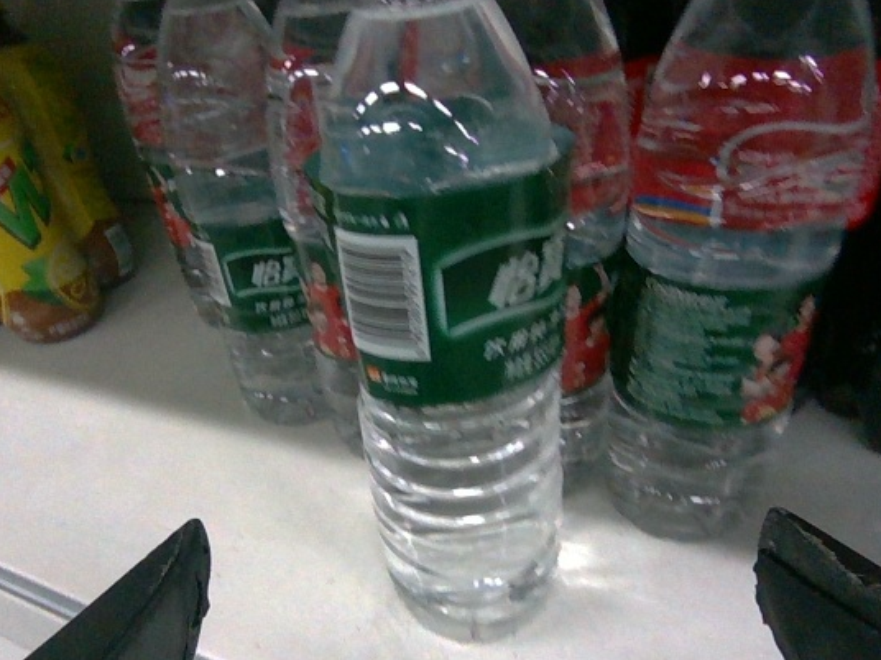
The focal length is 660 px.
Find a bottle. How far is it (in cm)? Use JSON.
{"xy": [753, 135], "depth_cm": 17.3}
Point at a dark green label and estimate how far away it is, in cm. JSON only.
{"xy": [705, 357], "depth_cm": 20.5}
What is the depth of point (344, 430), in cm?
31.7
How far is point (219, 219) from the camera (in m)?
0.277
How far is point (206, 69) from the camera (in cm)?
25.3
